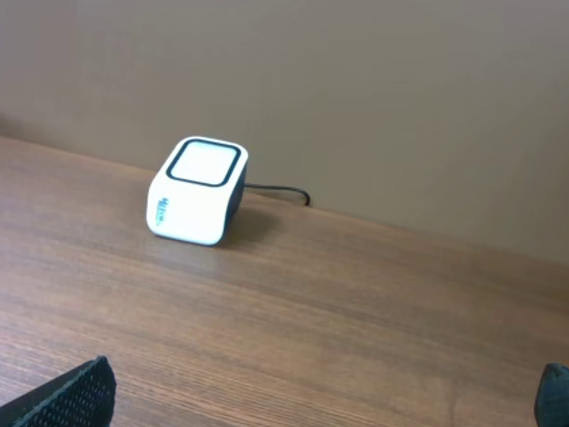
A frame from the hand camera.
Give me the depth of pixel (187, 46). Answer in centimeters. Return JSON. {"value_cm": 60.6}
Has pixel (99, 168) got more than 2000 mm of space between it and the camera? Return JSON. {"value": false}
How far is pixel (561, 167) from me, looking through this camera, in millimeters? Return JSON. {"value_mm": 531}
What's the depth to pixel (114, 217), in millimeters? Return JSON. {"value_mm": 539}
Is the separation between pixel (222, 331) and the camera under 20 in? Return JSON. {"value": true}
